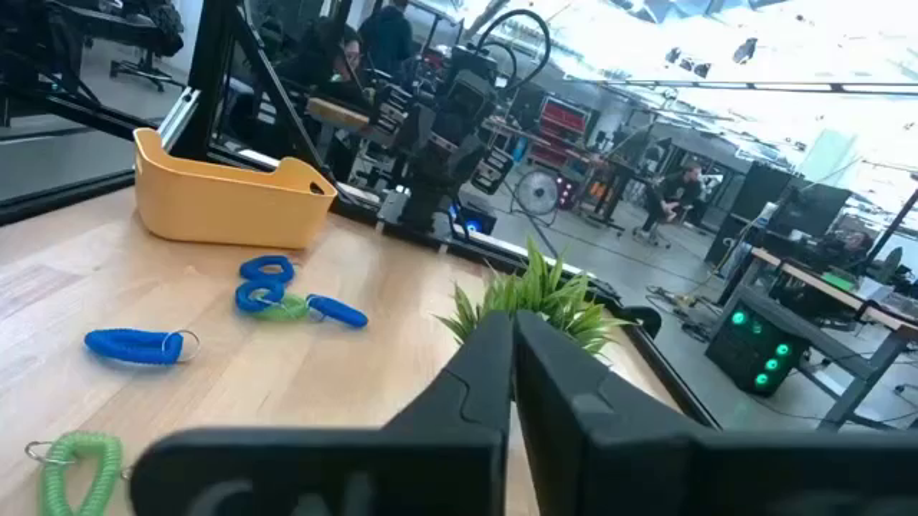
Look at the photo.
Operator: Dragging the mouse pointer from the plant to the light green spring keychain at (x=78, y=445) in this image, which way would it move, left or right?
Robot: Left.
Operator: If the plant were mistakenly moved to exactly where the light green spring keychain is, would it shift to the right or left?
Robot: Left.
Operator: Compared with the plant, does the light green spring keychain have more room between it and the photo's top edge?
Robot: Yes.
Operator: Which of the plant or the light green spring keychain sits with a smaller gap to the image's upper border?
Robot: The plant.
